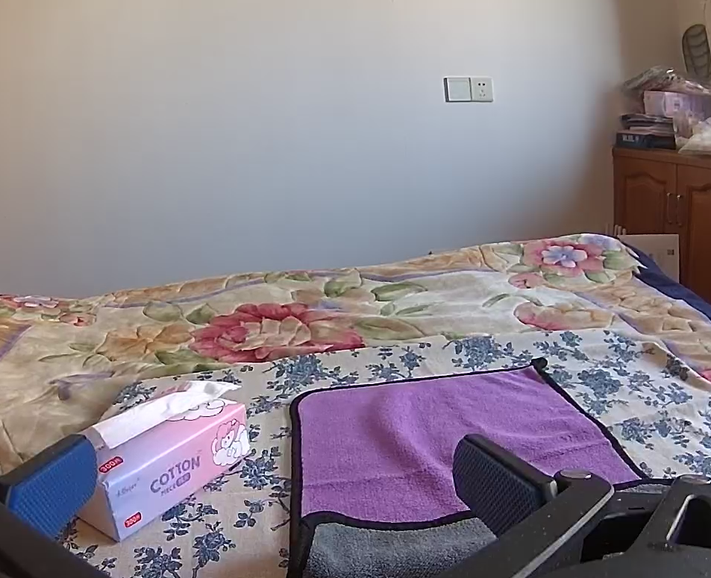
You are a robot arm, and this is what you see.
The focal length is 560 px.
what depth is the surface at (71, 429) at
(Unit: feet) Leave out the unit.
1.8

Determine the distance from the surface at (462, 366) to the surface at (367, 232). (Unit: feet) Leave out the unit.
4.1

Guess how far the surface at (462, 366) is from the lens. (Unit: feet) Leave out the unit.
2.2

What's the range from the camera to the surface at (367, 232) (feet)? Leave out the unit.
6.1

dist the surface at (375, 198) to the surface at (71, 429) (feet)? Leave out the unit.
4.7

